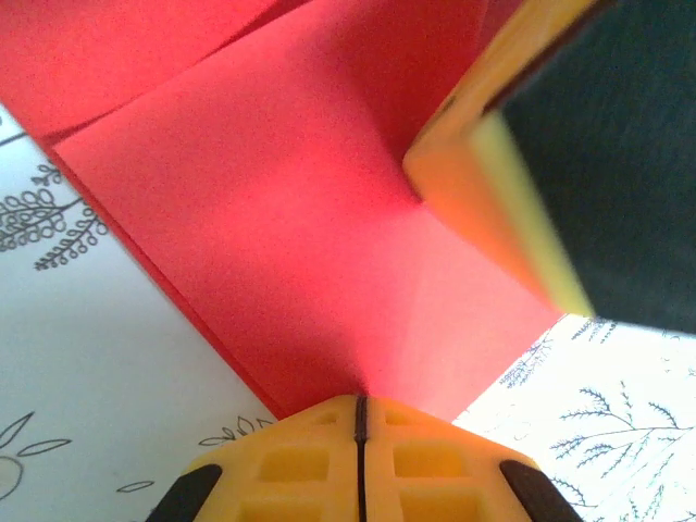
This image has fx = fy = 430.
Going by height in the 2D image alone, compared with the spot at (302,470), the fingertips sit higher.
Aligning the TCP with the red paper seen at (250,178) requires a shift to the left.
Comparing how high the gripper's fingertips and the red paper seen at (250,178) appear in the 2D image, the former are lower.
